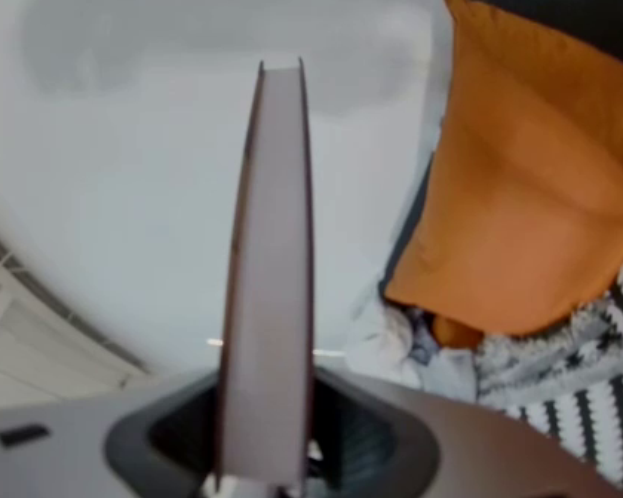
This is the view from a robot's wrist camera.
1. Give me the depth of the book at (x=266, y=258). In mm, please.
107 millimeters
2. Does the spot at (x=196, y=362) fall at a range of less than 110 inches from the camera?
yes
